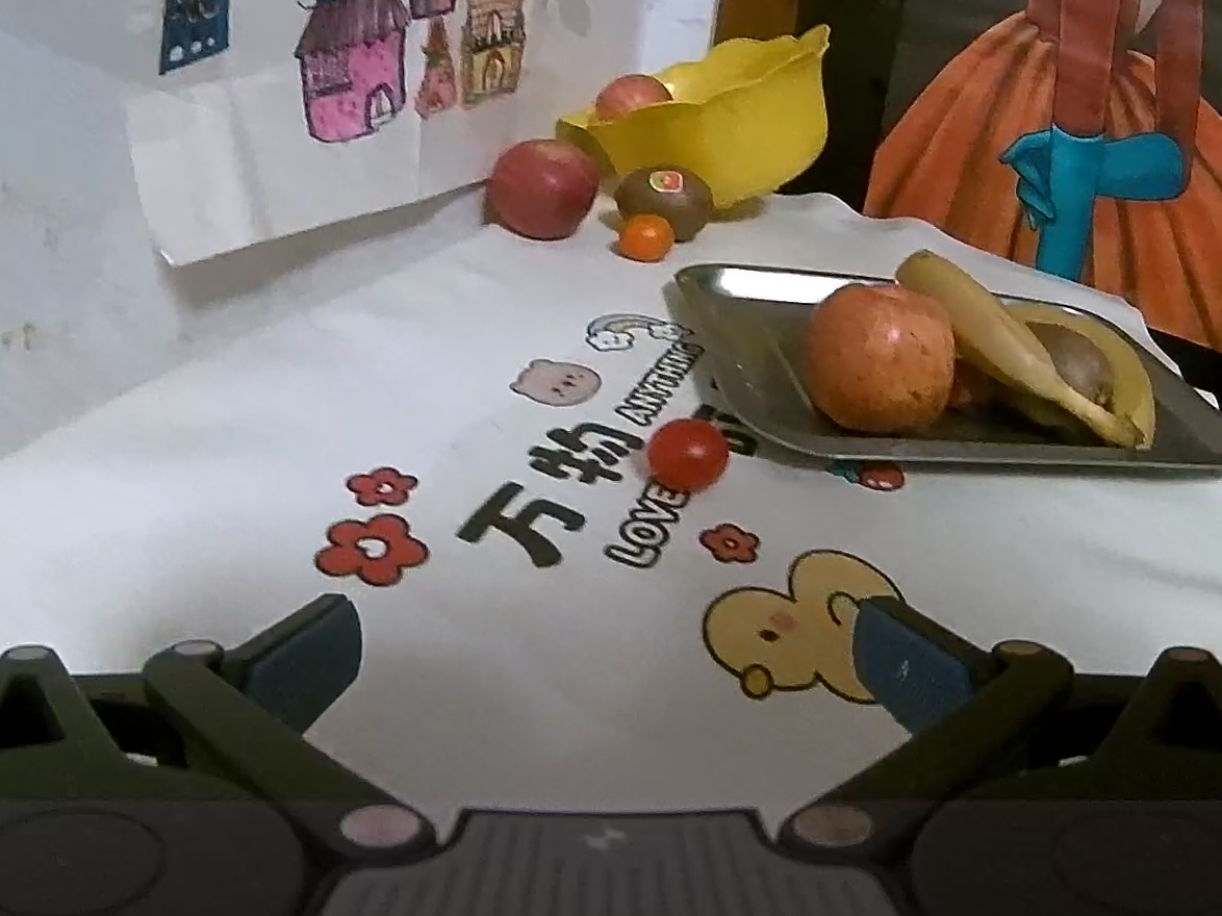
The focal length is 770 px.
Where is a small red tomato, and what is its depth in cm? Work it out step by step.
Pixel: (684, 451)
Opposite edges: (647, 461), (729, 450)
Apparent size = √((729 - 647)² + (461 - 450)²) = 83 px
Real size ≈ 2.7 cm
Depth = focal length × real size / apparent size = 770 × 2.7 / 83 = 25.0 cm
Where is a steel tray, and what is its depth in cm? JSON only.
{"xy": [747, 315], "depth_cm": 40.7}
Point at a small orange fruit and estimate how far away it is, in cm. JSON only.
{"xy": [643, 239], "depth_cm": 46.4}
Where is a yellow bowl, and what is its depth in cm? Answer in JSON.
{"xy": [742, 123], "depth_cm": 49.9}
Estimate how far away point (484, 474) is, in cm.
25.0
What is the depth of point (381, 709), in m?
0.162
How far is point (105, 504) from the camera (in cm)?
20.1
